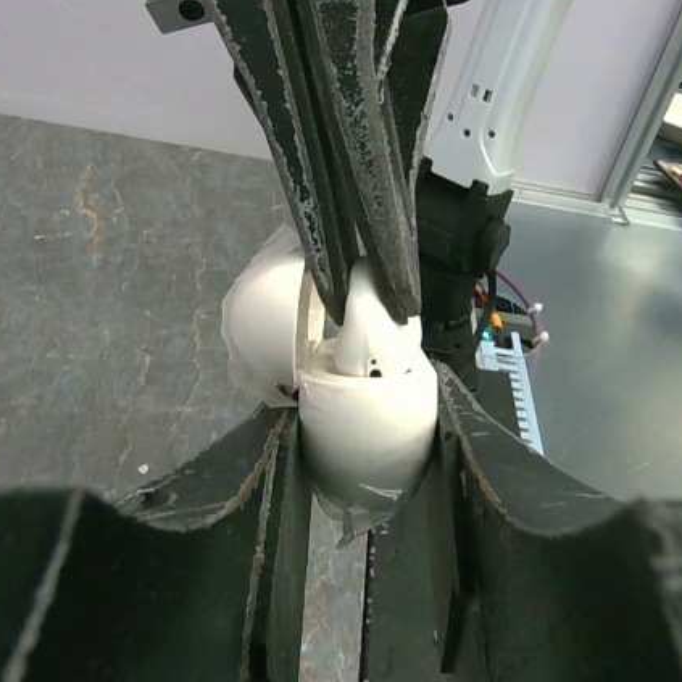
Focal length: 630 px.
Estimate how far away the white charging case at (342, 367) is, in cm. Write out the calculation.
Physical size: about 2.8 cm
Edge pixels: (284, 407), (416, 317)
Apparent size = sqrt((416 - 284)^2 + (407 - 317)^2) = 160 px
Distance from the camera = focal length * physical size / apparent size = 630 * 2.8 / 160 = 11.0 cm
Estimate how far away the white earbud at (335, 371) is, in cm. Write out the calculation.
Physical size: about 2.7 cm
Edge pixels: (286, 407), (413, 316)
Apparent size = sqrt((413 - 286)^2 + (407 - 316)^2) = 156 px
Distance from the camera = focal length * physical size / apparent size = 630 * 2.7 / 156 = 10.9 cm
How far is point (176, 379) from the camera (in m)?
0.475
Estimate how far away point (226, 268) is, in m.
0.591
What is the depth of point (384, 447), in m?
0.097
